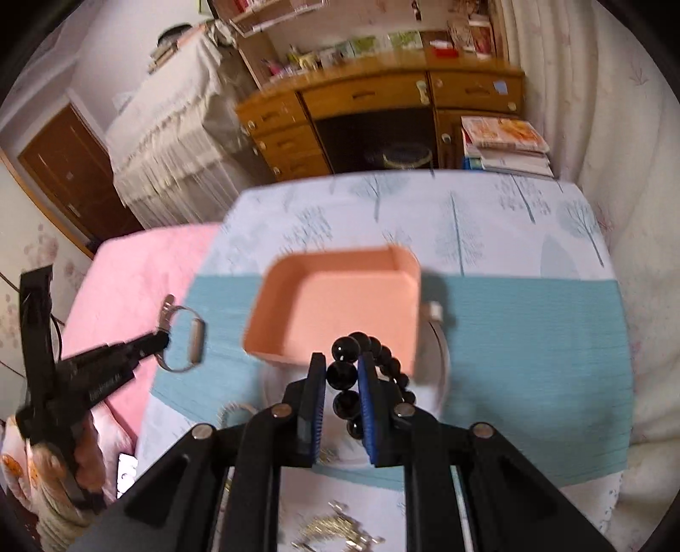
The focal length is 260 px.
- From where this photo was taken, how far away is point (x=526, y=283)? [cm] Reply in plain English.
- The camera sees point (x=526, y=283) at a depth of 24.0 centimeters.
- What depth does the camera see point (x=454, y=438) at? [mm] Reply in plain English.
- In this image, the depth of point (x=454, y=438) is roughly 65 millimeters.
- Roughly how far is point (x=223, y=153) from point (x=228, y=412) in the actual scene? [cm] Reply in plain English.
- The 3D distance between point (x=223, y=153) and point (x=228, y=412) comes to 122.5 centimeters.
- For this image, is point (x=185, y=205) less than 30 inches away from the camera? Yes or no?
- No.
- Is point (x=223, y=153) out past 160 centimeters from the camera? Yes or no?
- No.
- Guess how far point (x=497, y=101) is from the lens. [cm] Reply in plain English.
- In camera coordinates, point (x=497, y=101) has a depth of 59.5 centimeters.
